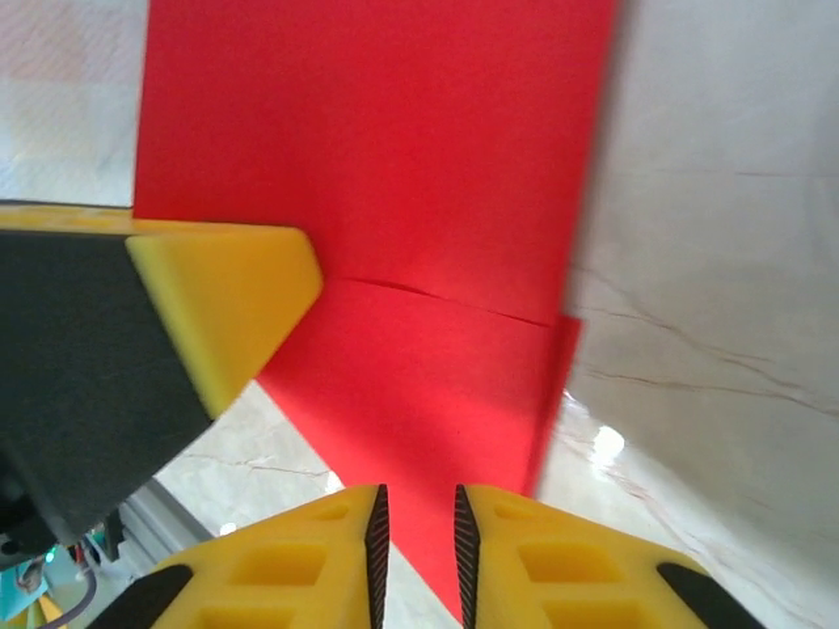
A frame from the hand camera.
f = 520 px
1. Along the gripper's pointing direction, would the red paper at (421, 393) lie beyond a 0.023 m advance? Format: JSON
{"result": true}
